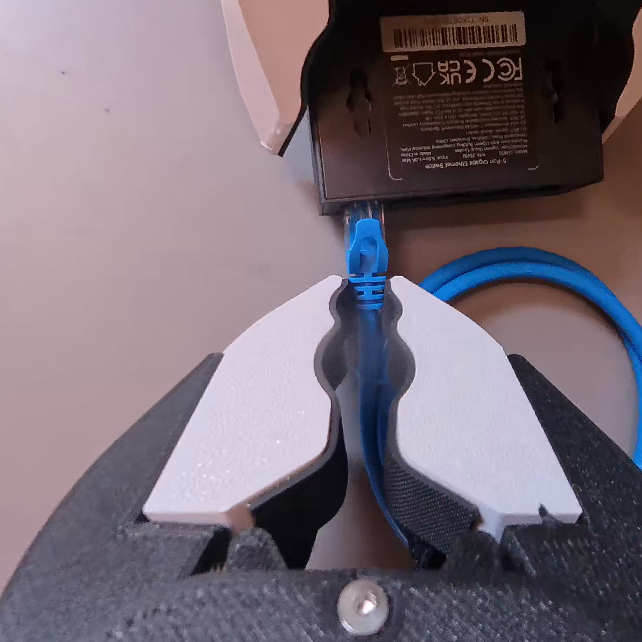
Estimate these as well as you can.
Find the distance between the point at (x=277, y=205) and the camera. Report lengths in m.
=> 0.143 m
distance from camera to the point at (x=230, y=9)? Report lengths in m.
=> 0.093 m
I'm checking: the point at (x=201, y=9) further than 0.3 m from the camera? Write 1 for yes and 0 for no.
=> 0
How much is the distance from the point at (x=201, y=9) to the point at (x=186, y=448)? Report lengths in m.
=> 0.130 m
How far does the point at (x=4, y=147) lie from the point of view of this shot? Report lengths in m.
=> 0.134 m
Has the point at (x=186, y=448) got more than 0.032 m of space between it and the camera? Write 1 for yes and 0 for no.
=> 1
